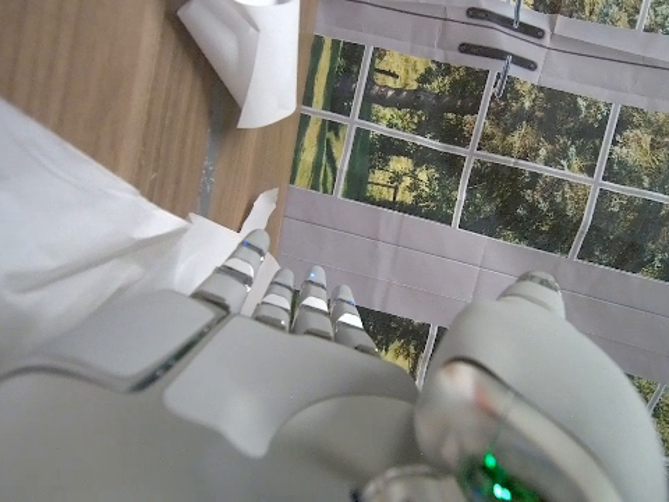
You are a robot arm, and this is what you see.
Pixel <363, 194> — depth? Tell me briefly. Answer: From where the picture was taken, pixel <363, 194> is about 50.8cm away.
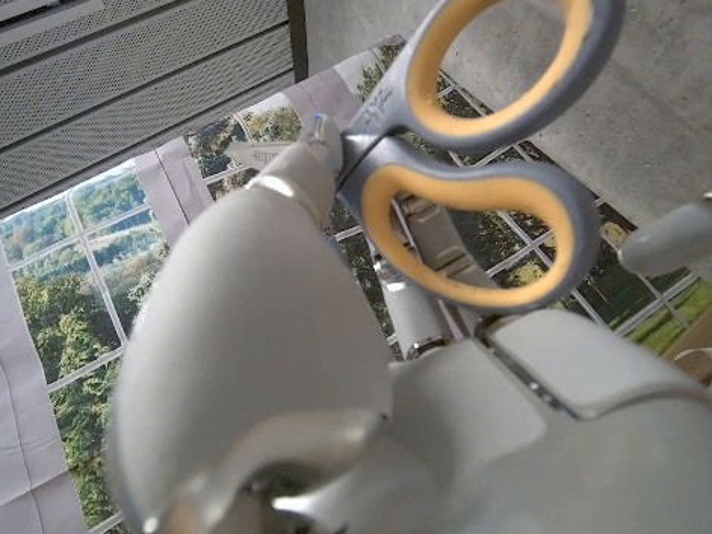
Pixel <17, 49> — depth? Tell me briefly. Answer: From where the picture was taken, pixel <17, 49> is about 92.8cm away.
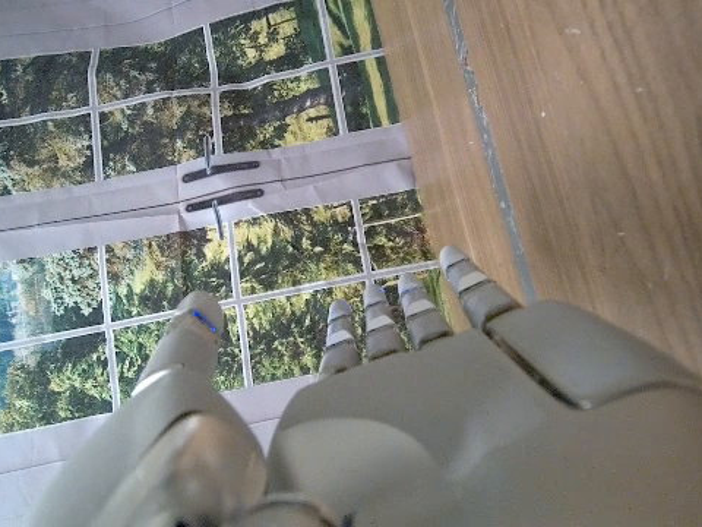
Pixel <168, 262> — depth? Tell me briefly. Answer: From where the picture was taken, pixel <168, 262> is about 48.9cm away.
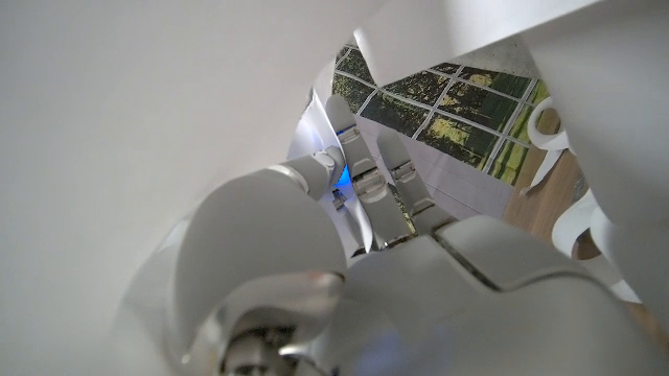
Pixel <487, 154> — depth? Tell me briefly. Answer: From where the picture was taken, pixel <487, 154> is about 62.9cm away.
